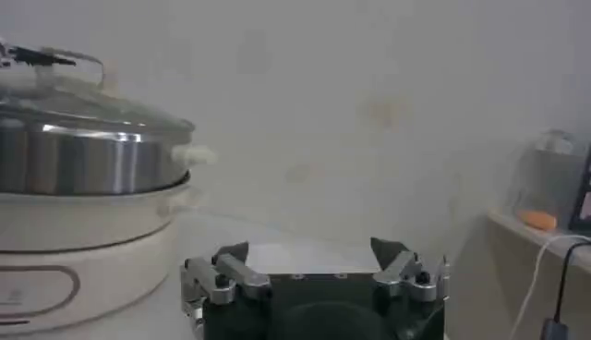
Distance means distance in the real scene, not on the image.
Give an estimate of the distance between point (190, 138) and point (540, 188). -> 78 cm
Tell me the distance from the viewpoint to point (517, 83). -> 66 cm
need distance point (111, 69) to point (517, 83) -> 91 cm
